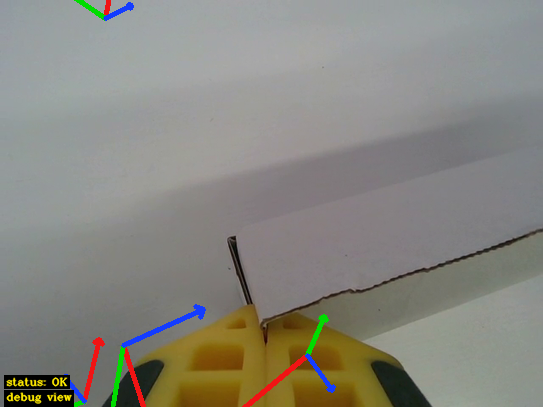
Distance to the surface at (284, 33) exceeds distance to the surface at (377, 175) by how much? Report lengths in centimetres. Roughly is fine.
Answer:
3 cm
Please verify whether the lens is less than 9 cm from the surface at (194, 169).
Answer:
no
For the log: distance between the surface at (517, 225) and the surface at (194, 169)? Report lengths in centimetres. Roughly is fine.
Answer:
16 cm
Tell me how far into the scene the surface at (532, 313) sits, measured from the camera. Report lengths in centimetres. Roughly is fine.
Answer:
19 cm
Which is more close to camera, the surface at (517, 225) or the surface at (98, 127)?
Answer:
the surface at (517, 225)
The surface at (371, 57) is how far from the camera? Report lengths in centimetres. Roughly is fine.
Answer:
24 cm
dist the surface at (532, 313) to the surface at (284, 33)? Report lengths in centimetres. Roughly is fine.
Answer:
24 cm
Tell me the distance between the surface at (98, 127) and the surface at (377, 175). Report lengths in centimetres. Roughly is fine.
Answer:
18 cm
